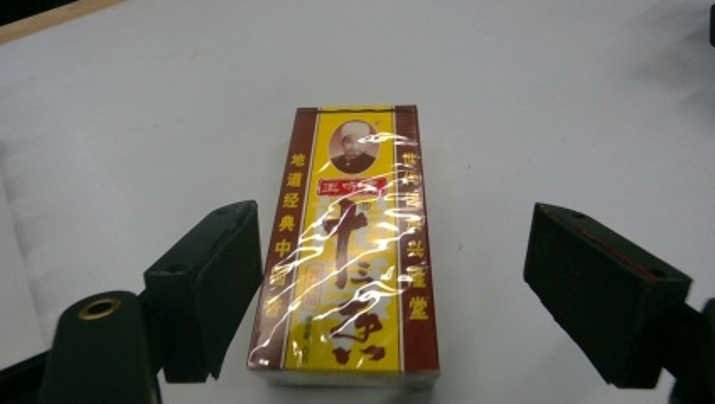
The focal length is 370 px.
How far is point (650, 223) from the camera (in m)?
0.157
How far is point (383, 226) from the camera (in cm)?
13.6
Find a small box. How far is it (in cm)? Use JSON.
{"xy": [346, 330], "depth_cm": 11.5}
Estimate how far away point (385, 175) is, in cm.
15.0
